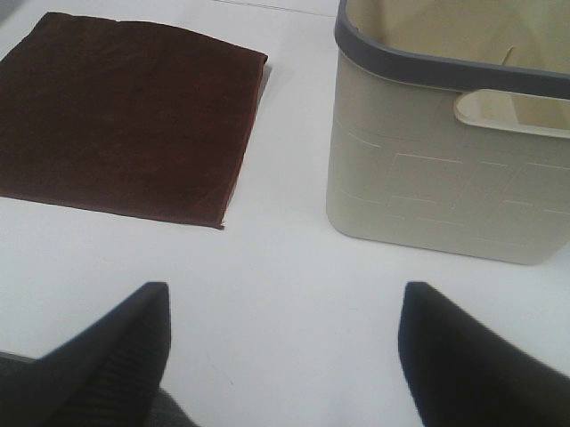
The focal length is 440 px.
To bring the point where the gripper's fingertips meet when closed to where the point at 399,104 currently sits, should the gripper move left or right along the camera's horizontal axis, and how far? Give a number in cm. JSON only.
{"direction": "right", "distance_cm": 7.2}

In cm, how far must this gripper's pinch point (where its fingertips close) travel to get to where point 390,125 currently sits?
20.6

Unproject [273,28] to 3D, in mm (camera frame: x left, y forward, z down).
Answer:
(16, 653, -248)

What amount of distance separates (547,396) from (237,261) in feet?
1.128

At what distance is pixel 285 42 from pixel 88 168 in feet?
1.062

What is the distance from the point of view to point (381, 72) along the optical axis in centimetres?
26.5

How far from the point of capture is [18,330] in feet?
1.169

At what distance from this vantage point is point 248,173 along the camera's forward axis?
1.542 ft

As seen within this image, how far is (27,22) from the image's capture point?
0.639m

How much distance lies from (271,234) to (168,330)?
0.303m

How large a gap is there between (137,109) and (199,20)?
0.209 metres

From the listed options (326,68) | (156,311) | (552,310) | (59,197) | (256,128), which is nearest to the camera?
(156,311)

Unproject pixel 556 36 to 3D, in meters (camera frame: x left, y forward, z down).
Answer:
(-0.273, 0.454, -0.163)

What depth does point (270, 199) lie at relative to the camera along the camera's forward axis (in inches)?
17.65

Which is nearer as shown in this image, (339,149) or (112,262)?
(339,149)

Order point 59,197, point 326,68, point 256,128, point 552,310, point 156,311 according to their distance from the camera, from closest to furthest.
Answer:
point 156,311, point 552,310, point 59,197, point 256,128, point 326,68

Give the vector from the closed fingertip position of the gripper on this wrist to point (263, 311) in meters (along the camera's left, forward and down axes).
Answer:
(0.018, 0.251, 0.064)

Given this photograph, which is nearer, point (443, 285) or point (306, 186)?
point (443, 285)

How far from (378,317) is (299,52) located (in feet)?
1.274

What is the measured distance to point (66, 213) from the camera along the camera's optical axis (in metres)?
0.430

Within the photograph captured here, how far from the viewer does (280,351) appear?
35.1 centimetres

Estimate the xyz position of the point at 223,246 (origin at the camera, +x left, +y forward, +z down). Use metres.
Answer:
(0.056, 0.411, 0.045)

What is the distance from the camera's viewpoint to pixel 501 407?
71mm

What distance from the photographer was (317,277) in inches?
15.49

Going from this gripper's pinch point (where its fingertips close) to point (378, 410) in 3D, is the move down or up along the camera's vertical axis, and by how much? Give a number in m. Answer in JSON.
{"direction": "down", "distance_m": 0.124}

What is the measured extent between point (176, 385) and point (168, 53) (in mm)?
433

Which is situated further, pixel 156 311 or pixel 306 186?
pixel 306 186
